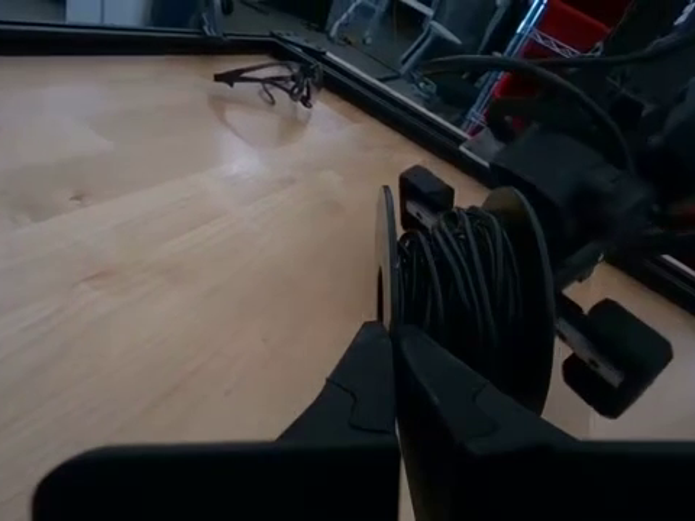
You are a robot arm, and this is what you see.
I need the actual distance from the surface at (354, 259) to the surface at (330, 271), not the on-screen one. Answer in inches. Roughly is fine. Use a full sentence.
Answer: The 3D distance between the surface at (354, 259) and the surface at (330, 271) comes to 1 in.
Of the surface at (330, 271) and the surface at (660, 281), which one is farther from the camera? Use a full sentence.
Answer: Of the surface at (660, 281) and the surface at (330, 271), the more remote from the camera is the surface at (660, 281).
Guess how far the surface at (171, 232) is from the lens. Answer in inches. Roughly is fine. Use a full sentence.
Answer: The range from the camera to the surface at (171, 232) is 10 in.
